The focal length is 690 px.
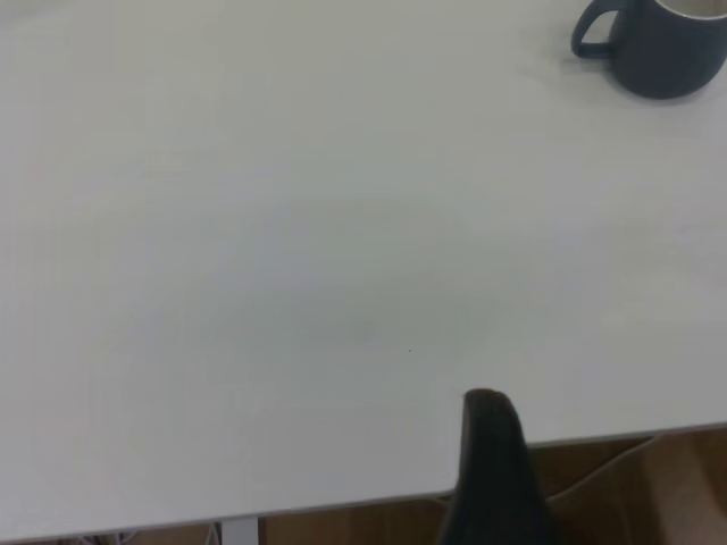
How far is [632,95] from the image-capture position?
0.570 m

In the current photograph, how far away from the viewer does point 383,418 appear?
0.460 meters

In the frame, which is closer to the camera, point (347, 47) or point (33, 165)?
point (33, 165)

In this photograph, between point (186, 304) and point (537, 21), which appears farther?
point (537, 21)

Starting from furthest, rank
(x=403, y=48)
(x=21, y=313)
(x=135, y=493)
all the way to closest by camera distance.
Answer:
(x=403, y=48) → (x=21, y=313) → (x=135, y=493)

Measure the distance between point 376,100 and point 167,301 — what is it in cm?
23.4

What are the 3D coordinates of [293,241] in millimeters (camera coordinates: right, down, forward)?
(-58, -30, 518)

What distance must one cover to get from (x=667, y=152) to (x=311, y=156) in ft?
0.908

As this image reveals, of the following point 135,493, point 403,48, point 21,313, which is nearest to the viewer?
point 135,493

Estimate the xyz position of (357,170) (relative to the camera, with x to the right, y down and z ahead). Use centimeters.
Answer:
(-1.1, -8.6, 54.5)

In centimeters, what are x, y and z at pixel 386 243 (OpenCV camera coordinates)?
(1.2, -2.8, 51.6)

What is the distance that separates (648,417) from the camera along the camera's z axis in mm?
457

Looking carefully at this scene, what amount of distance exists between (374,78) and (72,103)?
250mm

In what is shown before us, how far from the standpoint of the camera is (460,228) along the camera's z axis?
52.0 centimetres

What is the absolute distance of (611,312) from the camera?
0.488 metres

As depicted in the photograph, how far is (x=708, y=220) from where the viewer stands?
0.517 meters

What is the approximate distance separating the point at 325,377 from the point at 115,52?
0.347 m

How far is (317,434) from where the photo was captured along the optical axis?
0.456 metres

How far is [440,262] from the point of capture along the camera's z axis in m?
0.508

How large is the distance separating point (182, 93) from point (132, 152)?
2.67 inches

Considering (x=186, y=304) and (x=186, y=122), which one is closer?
(x=186, y=304)

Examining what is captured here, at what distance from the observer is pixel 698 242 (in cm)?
51.0
